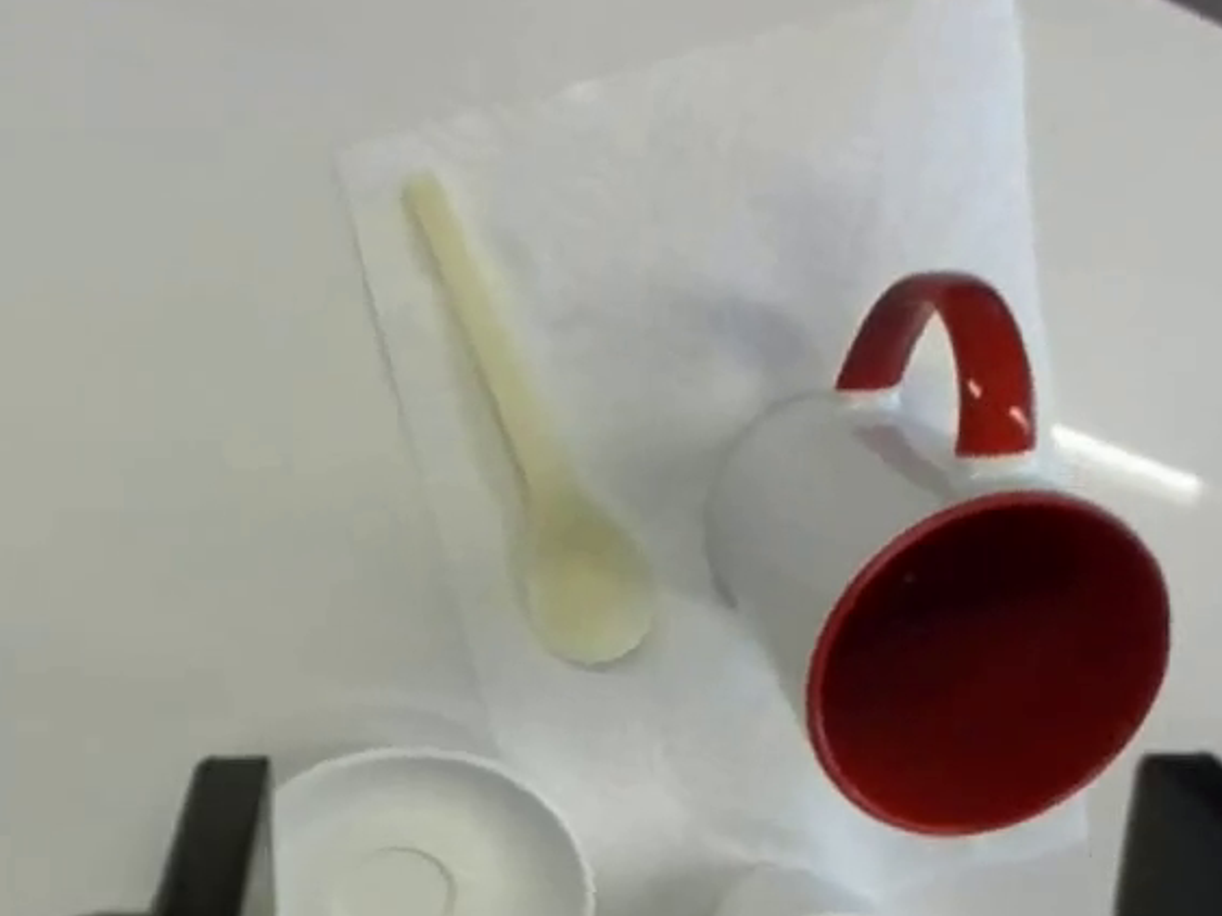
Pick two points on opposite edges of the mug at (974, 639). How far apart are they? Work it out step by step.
Actual size ~ 12.4 cm
Opposite edges: (829, 390), (1066, 797)
Size in the image = sqrt((1066 - 829)**2 + (797 - 390)**2) = 471 px
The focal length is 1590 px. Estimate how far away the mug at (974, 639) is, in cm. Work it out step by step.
Depth = focal length * actual size / size in the image = 1590 * 12.4 / 471 = 41.9 cm
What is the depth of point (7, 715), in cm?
46.3
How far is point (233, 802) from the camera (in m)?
0.144
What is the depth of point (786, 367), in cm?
44.4
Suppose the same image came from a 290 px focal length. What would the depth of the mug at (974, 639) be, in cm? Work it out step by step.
Depth = focal length * actual size / size in the image = 290 * 12.4 / 471 = 7.6 cm
